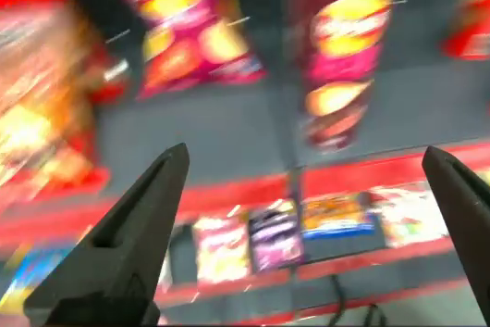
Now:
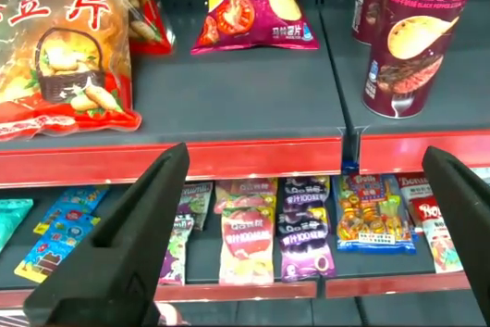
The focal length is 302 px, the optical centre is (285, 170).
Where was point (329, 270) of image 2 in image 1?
[300, 256]
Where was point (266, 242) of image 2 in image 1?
[240, 240]
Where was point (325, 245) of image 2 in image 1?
[295, 235]
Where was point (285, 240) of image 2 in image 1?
[257, 235]
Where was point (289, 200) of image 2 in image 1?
hidden
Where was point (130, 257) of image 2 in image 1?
on the gripper
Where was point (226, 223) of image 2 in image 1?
[202, 227]
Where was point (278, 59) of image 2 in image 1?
[226, 95]
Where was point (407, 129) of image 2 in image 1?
[340, 164]
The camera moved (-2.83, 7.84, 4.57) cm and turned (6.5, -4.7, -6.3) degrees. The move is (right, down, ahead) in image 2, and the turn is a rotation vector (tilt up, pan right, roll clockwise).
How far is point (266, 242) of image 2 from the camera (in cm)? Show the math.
Same point in image 1: (240, 240)
Lens distortion: small
Corrected for the turn = (240, 240) rotated by (-6.5, 4.7, 6.3) degrees = (255, 272)
Disparity in y = 272 − 242 = 30 px
Pixels from centre = 272 − 170 = 102 px
Depth = (focal length × move down − pixels from centre × move ahead) / disparity = (302 × 7.84 − 102 × 4.57) / 30 = (2367.68 − 466.14) / 30 = 1901.54 / 30 = 63.4 cm
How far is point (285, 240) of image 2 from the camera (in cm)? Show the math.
Same point in image 1: (257, 235)
Lens distortion: small
Corrected for the turn = (257, 235) rotated by (-6.5, 4.7, 6.3) degrees = (272, 269)
Disparity in y = 269 − 240 = 29 px
Pixels from centre = 269 − 170 = 99 px
Depth = (focal length × move down − pixels from centre × move ahead) / disparity = (302 × 7.84 − 99 × 4.57) / 29 = (2367.68 − 452.43) / 29 = 1915.25 / 29 = 66.0 cm
